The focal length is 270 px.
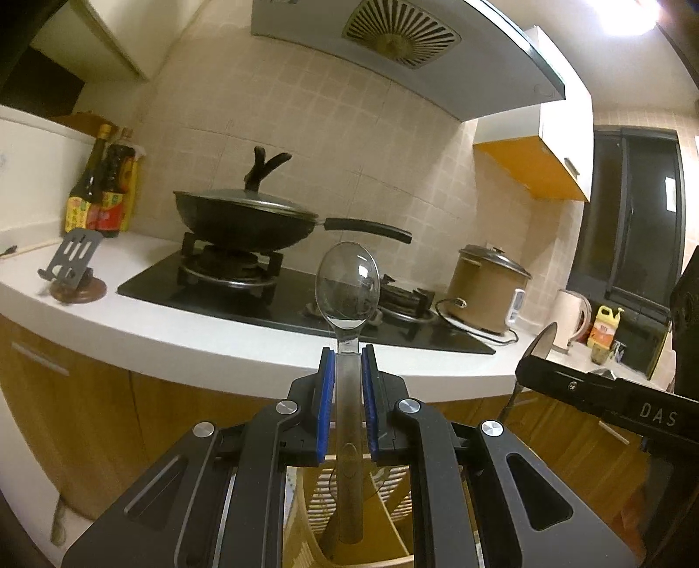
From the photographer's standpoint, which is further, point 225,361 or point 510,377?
point 510,377

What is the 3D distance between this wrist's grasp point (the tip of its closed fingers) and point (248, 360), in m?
0.170

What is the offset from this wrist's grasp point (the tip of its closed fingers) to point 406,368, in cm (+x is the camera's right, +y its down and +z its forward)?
(7.9, 7.3, 22.5)

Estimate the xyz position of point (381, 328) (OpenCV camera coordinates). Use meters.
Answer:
(0.057, 0.069, 0.482)

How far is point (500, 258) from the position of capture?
2.352ft

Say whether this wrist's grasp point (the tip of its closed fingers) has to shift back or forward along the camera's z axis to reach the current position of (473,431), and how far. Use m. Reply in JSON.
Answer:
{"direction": "back", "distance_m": 0.062}

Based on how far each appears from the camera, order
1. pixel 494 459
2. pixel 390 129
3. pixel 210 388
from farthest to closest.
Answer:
1. pixel 390 129
2. pixel 210 388
3. pixel 494 459

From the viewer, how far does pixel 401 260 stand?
964mm

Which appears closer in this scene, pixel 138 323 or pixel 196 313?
pixel 138 323

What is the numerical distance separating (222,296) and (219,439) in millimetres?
366

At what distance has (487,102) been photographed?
67.0cm

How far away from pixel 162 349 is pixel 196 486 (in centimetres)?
24.0

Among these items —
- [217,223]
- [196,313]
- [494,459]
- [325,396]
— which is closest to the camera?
[494,459]

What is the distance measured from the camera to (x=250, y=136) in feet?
2.242

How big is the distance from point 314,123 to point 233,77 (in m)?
0.328

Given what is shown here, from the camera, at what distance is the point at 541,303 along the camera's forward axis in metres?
1.063

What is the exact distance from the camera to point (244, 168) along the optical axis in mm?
709

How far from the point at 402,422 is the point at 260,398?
0.254m

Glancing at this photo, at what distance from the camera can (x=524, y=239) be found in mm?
1165

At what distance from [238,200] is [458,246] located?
35.51 inches

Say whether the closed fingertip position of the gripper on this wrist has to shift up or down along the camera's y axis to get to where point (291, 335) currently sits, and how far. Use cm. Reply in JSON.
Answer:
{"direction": "down", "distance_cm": 2.6}

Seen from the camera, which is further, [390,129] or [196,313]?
[390,129]

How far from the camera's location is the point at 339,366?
0.368ft

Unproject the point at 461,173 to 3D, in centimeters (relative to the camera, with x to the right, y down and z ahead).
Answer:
(44.9, -47.0, 94.5)

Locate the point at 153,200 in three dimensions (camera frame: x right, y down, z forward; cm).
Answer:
(-60.4, -27.6, 63.2)

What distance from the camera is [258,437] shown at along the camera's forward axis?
6.5cm

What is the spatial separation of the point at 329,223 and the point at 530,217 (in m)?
1.200
